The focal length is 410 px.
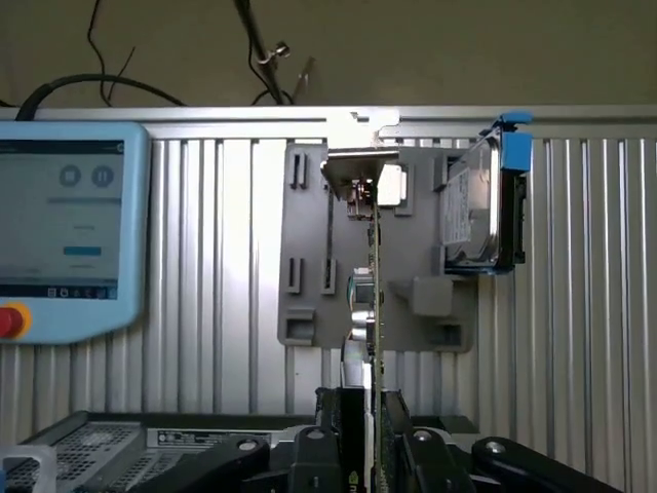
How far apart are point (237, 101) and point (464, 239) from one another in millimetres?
1153

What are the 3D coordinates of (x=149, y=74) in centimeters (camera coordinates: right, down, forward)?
(-58.8, -58.3, 132.2)

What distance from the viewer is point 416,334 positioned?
43.0 centimetres

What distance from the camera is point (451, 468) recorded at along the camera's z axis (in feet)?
0.269

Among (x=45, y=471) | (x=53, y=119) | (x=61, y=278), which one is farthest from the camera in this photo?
(x=53, y=119)

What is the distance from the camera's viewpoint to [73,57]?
4.377 ft

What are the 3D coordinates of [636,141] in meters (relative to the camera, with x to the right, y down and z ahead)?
(0.339, -0.121, 0.438)

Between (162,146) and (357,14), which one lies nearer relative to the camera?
(162,146)

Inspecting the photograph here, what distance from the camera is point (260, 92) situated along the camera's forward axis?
1.302 metres

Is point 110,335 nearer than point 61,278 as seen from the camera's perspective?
No

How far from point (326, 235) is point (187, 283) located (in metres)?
0.163

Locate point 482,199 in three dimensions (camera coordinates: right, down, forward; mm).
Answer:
(116, -39, 302)

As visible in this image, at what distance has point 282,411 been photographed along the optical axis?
432 millimetres

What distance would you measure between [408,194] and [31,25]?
1.582 metres

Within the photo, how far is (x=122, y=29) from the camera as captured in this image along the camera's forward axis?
133.6 centimetres

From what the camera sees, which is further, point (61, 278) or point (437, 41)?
point (437, 41)

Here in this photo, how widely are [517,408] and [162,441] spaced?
0.378 meters

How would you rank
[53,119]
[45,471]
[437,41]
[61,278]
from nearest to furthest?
[45,471] < [61,278] < [53,119] < [437,41]

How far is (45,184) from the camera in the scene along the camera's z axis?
1.361 feet

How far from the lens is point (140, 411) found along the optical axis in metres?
0.434

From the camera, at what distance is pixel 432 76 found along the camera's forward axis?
129.2 cm

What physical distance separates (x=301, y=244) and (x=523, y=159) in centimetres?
23.2

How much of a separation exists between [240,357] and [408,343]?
0.181 meters
